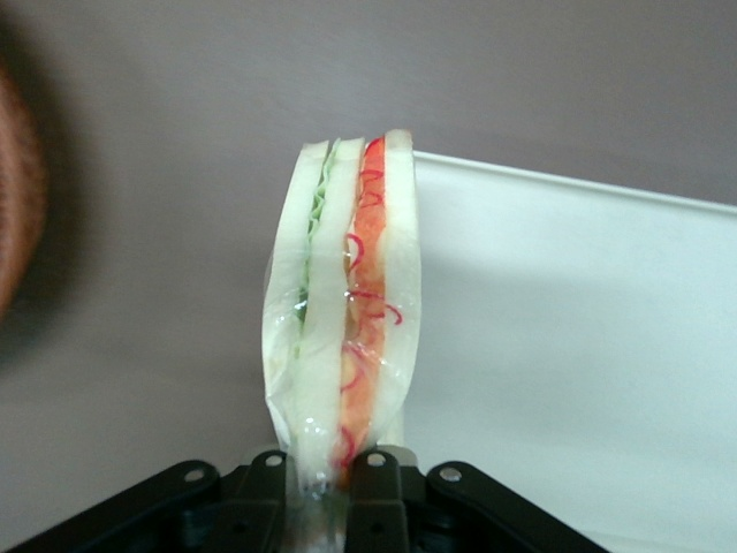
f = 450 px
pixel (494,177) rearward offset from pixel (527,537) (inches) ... 8
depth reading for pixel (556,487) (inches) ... 13
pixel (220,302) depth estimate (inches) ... 12
